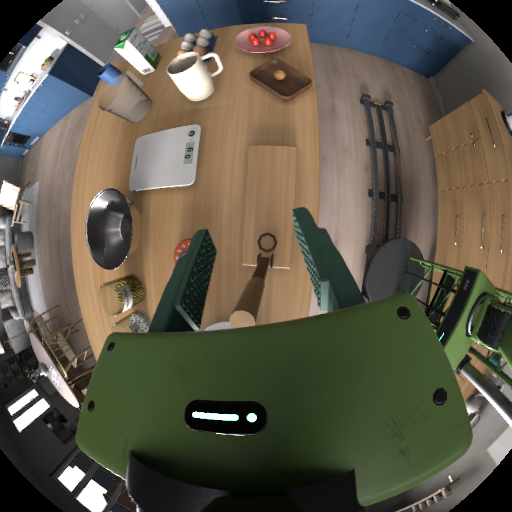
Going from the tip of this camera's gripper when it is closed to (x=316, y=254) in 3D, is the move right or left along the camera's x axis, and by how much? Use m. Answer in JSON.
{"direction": "right", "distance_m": 0.030}

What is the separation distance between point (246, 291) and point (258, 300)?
0.018m

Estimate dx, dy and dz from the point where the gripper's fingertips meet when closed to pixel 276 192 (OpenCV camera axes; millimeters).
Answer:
(47, -114, 255)

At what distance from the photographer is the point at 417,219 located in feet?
3.791

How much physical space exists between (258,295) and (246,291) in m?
0.013

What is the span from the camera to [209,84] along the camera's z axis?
35.1 cm

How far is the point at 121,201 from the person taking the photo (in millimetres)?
434

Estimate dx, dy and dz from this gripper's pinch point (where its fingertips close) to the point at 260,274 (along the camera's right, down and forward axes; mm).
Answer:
(9, 48, 124)

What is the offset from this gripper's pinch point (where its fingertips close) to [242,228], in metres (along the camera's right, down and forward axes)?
(-0.028, -0.040, 0.293)

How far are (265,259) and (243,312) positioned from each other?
0.225 m

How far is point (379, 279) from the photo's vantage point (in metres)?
1.021

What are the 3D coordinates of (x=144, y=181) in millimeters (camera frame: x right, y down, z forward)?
(-300, -200, 433)

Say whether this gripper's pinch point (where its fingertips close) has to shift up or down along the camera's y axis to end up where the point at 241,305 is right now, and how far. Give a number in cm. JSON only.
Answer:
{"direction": "down", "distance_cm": 6.5}

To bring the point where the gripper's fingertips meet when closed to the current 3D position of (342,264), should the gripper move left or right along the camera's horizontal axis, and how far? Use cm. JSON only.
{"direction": "right", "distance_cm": 3.9}

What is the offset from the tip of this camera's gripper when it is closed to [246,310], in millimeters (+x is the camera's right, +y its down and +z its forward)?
(-5, 67, 8)

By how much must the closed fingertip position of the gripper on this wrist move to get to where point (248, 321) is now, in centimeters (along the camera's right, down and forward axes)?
(-0.3, 7.6, 0.7)

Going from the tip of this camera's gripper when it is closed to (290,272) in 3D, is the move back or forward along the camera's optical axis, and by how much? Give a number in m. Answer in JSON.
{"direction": "forward", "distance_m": 0.294}

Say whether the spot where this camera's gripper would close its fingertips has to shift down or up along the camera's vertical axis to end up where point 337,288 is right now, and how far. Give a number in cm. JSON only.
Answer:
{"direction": "down", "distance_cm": 3.4}

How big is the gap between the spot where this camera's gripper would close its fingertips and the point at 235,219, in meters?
0.302

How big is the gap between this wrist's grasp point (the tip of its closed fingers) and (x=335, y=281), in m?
0.089
